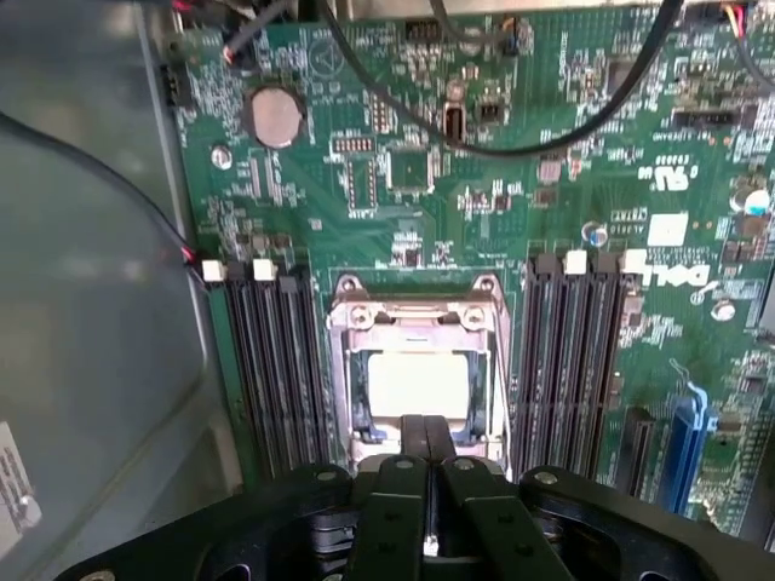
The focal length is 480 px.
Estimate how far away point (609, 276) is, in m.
0.175
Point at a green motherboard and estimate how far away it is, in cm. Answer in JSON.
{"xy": [399, 159], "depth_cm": 18.0}
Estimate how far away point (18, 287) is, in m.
0.117
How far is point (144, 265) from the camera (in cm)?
16.9
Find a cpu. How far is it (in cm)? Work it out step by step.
Location: (417, 380)
Opposite edges: (368, 386), (469, 386)
Apparent span = 469 - 368 = 101 px
Real span ≈ 4.3 cm
Distance from the camera = focal length * real span / apparent span = 480 * 4.3 / 101 = 20.4 cm
